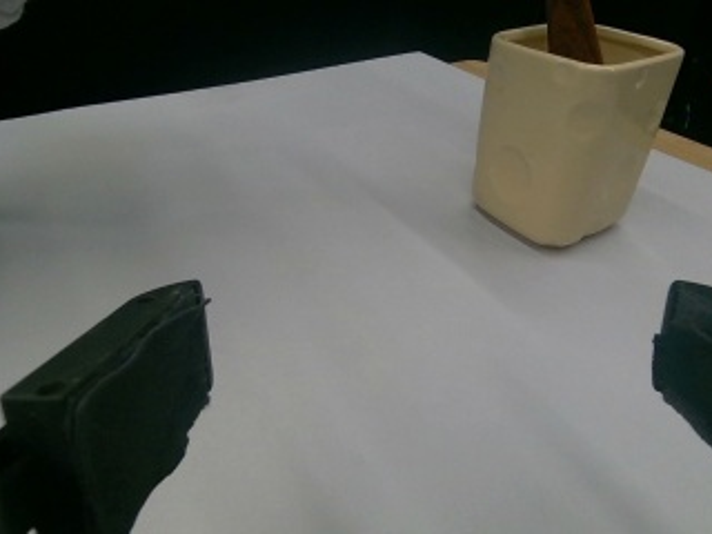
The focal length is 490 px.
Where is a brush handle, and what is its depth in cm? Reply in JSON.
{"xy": [572, 38], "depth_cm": 25.2}
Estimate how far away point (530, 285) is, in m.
0.272
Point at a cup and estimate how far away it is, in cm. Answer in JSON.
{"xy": [572, 112], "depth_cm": 23.9}
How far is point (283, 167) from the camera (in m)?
0.377
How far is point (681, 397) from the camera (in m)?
0.083
